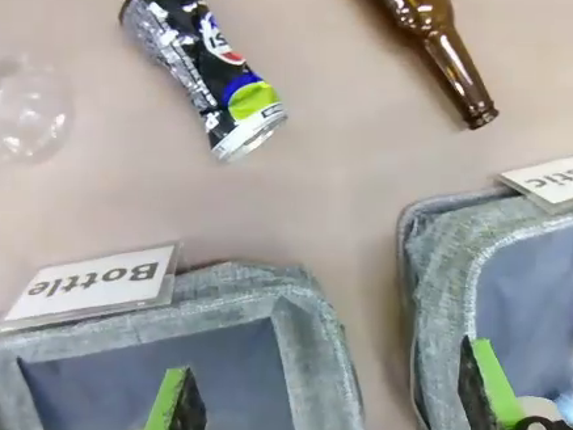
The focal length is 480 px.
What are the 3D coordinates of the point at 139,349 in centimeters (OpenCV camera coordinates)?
(-10.9, 9.8, 32.9)

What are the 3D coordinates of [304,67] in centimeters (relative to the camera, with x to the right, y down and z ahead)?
(1.3, -10.8, 33.7)

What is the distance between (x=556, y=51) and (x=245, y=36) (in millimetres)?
262

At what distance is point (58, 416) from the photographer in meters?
0.330

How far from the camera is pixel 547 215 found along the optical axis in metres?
0.251

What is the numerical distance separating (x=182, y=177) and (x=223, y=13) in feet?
0.414

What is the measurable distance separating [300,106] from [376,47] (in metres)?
0.075

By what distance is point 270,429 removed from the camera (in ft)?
1.111

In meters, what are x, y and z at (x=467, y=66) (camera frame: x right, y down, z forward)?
(0.125, -0.105, 0.306)

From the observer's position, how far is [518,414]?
0.305 ft

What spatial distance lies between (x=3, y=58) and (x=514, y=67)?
414 millimetres

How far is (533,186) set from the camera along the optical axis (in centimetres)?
30.8

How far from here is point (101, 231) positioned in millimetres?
333

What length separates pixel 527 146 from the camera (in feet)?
1.149

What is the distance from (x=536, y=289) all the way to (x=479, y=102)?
0.160 metres

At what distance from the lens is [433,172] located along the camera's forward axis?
34.6cm

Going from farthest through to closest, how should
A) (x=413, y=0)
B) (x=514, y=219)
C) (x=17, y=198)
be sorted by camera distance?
(x=17, y=198)
(x=413, y=0)
(x=514, y=219)

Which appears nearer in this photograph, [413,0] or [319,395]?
[413,0]

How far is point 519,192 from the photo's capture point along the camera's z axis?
315 mm

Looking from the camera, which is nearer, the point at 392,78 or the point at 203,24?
the point at 203,24

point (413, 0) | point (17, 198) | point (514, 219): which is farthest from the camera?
point (17, 198)

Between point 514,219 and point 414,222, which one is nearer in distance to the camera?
point 514,219

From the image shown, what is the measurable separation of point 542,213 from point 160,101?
270 millimetres
